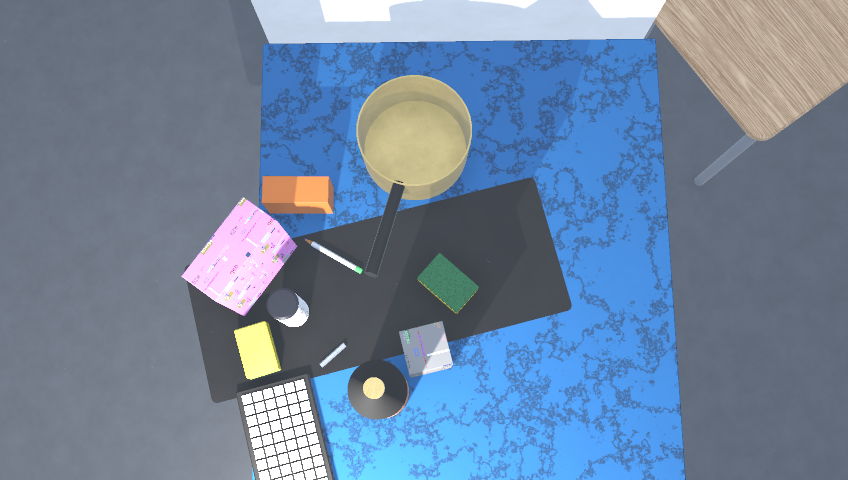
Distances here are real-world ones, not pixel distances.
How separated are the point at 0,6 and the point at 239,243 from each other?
1726mm

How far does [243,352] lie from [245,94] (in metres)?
1.222

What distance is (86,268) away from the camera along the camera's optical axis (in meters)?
2.426

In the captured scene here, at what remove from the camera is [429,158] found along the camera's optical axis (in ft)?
5.223

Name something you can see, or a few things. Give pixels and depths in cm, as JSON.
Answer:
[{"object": "pencil", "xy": [334, 256], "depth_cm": 155.2}]

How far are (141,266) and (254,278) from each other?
3.635 ft

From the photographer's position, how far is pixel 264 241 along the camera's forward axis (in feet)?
4.470

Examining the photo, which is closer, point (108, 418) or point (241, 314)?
point (241, 314)

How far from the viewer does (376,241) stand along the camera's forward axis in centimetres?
143.1

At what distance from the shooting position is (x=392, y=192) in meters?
1.464

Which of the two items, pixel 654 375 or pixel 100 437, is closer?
pixel 654 375

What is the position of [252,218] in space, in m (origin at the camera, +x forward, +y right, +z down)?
(1.354, -0.269, -0.034)

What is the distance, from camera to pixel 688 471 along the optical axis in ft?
7.589

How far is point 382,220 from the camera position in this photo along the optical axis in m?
1.446

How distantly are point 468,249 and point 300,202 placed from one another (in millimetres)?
313

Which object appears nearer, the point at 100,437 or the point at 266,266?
the point at 266,266

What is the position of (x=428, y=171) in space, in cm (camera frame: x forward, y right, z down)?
(158.7, 0.8, -12.6)

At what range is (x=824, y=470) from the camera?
2312 mm
